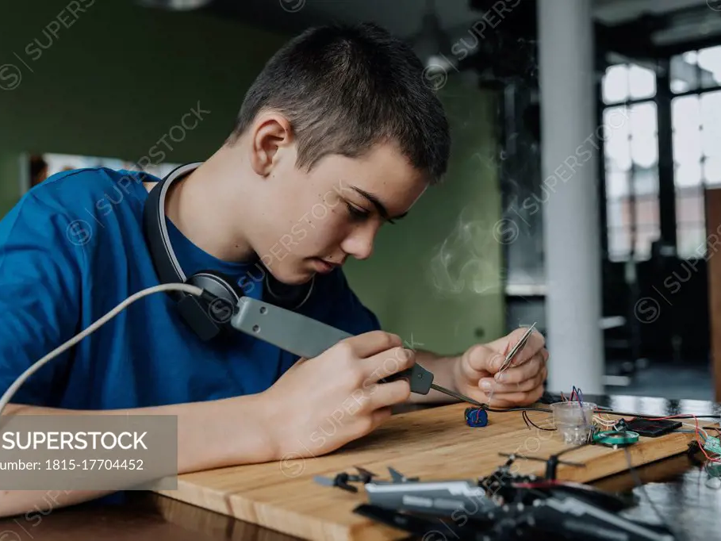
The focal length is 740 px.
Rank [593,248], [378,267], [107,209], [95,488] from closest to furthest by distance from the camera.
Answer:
[95,488] < [107,209] < [593,248] < [378,267]

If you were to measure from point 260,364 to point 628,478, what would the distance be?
0.59 meters

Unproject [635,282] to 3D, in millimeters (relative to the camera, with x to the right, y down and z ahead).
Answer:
(2718, 121, 7354)

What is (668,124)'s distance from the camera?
7.67 meters

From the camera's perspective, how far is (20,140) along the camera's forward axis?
3.94 metres

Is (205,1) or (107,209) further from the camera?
(205,1)

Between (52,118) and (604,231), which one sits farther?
(604,231)

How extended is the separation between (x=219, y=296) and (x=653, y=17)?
676 cm

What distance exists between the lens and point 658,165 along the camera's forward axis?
7.69 meters

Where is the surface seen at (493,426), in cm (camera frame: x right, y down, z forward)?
(19, 22, 105)

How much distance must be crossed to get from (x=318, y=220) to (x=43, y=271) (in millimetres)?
368

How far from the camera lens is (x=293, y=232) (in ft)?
3.56

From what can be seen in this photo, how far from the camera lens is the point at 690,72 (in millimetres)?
7605

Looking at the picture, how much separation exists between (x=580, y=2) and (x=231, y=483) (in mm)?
3024

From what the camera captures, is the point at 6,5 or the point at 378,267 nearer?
the point at 6,5

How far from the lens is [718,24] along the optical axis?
23.3 ft

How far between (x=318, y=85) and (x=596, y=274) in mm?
2421

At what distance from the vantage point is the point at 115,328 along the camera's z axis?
1027 millimetres

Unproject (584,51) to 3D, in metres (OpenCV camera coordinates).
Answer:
(0.97, -0.95, 3.23)

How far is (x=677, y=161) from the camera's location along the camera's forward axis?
25.1 ft

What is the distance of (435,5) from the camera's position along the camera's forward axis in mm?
5500

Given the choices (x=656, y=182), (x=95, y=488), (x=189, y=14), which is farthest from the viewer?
(x=656, y=182)

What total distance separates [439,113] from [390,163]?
0.47ft
